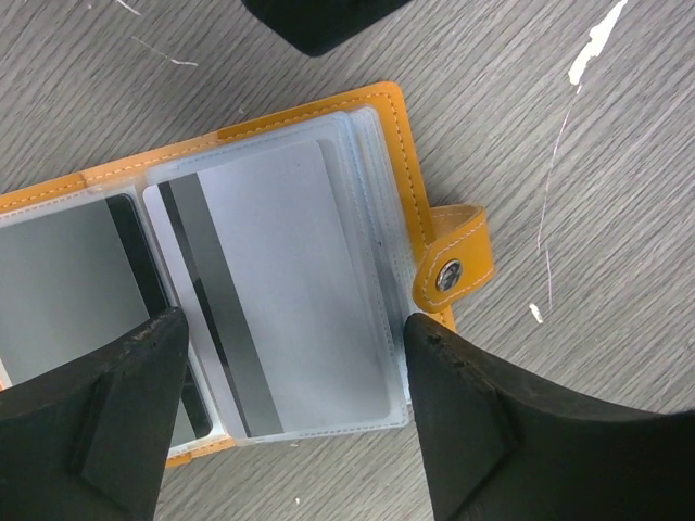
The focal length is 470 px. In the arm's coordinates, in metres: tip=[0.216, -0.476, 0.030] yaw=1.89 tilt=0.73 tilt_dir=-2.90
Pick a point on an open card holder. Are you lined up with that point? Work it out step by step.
Open card holder: at (151, 179)
Spot straight below the gripper: (293, 319)
Error right in the picture ≈ -0.042 m
Error up in the picture ≈ 0.044 m
Picture right, in the arm's axes = (cos(yaw), sin(yaw)) = (cos(1.89), sin(1.89)) = (-0.314, 0.949)
Picture up, in the arm's axes = (-sin(yaw), cos(yaw)) = (-0.949, -0.314)
Move = error right × picture right + error up × picture up = -0.042 × (-0.314, 0.949) + 0.044 × (-0.949, -0.314) = (-0.029, -0.054) m
Goal = tip + move = (0.216, -0.476) + (-0.029, -0.054) = (0.187, -0.530) m
Length of the move = √((-0.029)² + (-0.054)²) = 0.061 m
Lined up (within 0.02 m)? 0.061 ≥ 0.02, so no
